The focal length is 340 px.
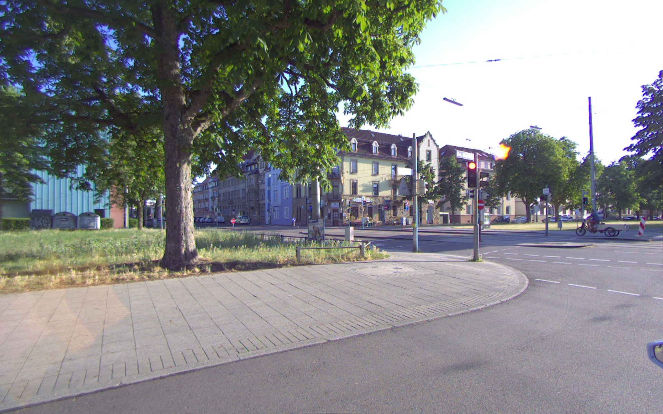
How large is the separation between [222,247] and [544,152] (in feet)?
194

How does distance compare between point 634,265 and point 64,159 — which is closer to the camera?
point 634,265

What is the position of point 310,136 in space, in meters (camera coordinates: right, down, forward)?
(-0.75, -2.21, 10.75)

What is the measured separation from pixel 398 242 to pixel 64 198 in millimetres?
38493

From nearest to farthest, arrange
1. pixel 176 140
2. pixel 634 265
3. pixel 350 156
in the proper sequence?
pixel 176 140 → pixel 634 265 → pixel 350 156

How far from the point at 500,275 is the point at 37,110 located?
13269 millimetres

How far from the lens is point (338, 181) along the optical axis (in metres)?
55.7

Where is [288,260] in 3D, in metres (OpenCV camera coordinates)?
(-1.17, 1.27, 8.69)

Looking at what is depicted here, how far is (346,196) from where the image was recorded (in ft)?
182

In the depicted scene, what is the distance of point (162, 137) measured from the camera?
7.57 m

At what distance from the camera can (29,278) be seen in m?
6.26

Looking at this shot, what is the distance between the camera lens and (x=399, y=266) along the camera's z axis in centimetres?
849

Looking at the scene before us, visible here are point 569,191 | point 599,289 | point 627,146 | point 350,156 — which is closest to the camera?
point 599,289

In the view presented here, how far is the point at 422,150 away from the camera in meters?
65.6

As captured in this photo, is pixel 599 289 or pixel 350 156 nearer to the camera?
pixel 599 289

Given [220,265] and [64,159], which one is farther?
[64,159]

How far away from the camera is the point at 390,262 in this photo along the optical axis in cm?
904

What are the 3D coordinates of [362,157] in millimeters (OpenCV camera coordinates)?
(4819, -8551, 58018)

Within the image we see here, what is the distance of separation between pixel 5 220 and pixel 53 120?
28153mm

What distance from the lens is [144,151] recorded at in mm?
13050

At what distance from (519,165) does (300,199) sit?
38488mm

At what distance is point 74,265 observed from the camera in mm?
7189

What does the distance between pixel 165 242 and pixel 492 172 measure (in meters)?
69.2
